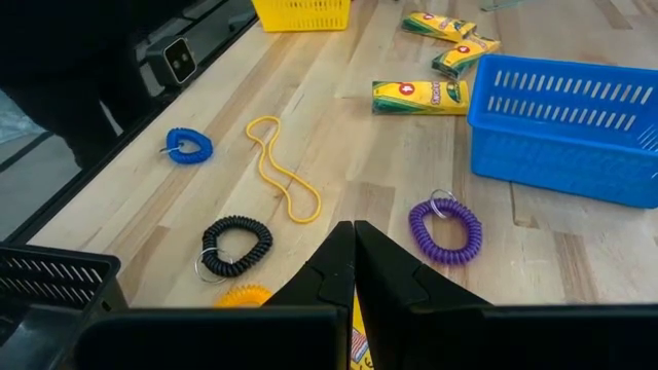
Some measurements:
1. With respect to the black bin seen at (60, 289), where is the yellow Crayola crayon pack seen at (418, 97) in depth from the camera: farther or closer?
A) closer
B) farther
B) farther
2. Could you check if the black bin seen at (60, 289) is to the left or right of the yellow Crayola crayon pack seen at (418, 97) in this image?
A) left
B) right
A) left
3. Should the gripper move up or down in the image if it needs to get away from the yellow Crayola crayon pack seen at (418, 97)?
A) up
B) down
B) down
